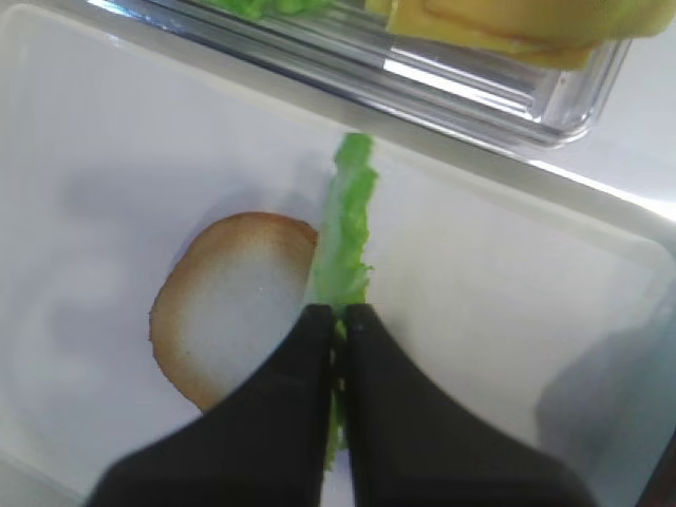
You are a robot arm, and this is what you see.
[request] depth of pixel (315,144)
Tell me briefly.
[reply] Pixel (315,144) sits 0.23 m from the camera.
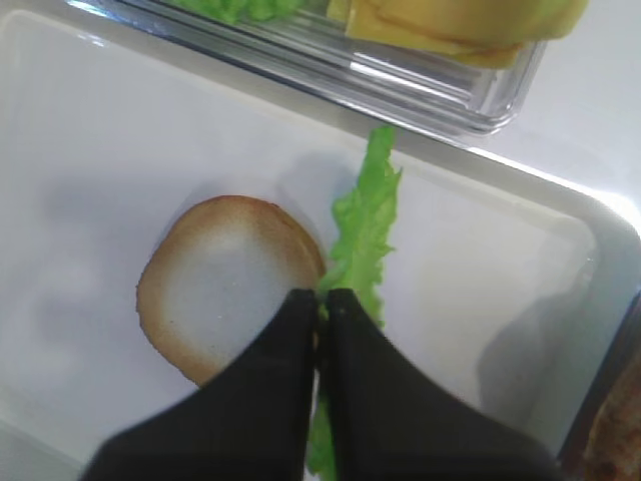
[request] depth of pixel (134,313)
Tell me briefly.
[reply] Pixel (134,313) sits 0.27 m from the camera.
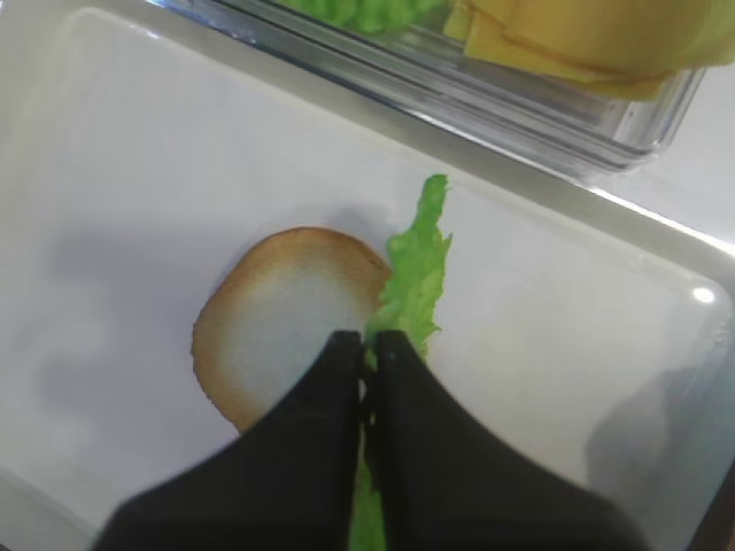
[request] depth of pixel (260,123)
Tell me briefly.
[reply] Pixel (260,123) sits 0.26 m from the camera.
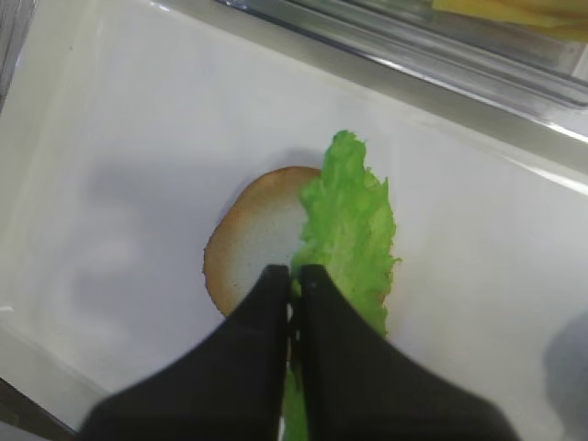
[request] depth of pixel (277,236)
Tell me briefly.
[reply] Pixel (277,236) sits 0.23 m from the camera.
